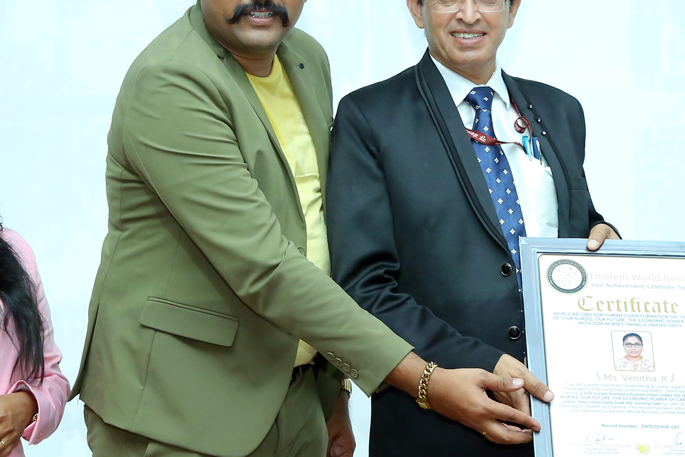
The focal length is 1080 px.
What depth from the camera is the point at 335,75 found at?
348 centimetres

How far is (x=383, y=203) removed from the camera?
2025 mm

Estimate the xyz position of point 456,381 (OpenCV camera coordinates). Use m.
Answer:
(0.20, 0.27, 1.87)

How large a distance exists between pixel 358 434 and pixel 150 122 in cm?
177

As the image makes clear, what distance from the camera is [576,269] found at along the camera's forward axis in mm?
1989

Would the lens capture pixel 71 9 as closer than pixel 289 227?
No

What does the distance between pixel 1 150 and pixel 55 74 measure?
0.29 metres

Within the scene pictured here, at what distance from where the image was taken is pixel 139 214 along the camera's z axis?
6.71 ft

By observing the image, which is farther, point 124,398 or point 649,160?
point 649,160

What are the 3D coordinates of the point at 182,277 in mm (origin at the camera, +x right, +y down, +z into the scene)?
(-294, 91, 1994)

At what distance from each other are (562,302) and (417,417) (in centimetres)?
34

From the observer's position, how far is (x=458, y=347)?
1932 millimetres

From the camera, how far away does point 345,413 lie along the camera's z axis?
2399mm

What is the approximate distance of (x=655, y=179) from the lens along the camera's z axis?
135 inches

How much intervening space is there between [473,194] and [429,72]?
0.29 metres

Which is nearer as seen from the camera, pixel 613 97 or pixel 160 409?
pixel 160 409

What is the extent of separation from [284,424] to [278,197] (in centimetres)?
43

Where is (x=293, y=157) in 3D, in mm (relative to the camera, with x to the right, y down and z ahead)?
(-98, -141, 2173)

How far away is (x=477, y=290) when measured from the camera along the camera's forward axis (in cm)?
199

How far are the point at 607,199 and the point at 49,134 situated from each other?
1782 millimetres

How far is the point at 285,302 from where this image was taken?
190cm
